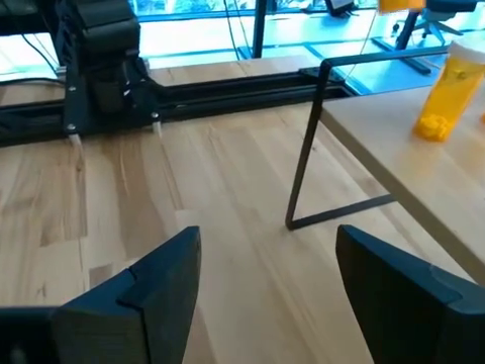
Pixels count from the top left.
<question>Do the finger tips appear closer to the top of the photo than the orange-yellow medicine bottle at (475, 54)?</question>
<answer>no</answer>
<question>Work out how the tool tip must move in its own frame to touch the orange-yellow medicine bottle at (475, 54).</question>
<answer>right: 11.8 cm / up: 5.9 cm / forward: 9.7 cm</answer>
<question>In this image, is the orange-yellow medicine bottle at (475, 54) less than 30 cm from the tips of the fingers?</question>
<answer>yes</answer>
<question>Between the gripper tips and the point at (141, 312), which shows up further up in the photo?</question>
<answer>the gripper tips</answer>
